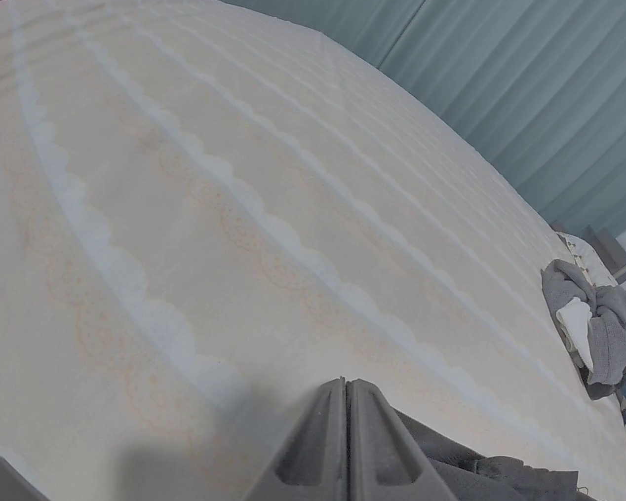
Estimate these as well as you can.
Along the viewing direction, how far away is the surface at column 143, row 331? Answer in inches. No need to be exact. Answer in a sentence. Looking through the camera, the surface at column 143, row 331 is about 3 in away.
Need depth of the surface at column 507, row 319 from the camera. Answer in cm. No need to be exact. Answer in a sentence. The surface at column 507, row 319 appears at a camera distance of 19 cm.
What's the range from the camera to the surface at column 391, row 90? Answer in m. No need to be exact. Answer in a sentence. The surface at column 391, row 90 is at a depth of 0.68 m.
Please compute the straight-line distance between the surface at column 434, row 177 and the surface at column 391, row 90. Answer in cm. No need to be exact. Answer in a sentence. As the crow flies, the surface at column 434, row 177 to the surface at column 391, row 90 is 53 cm.
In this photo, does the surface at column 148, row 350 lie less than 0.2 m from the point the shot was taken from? yes
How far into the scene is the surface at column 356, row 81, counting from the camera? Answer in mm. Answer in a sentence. Relative to the camera, the surface at column 356, row 81 sits at a depth of 501 mm.
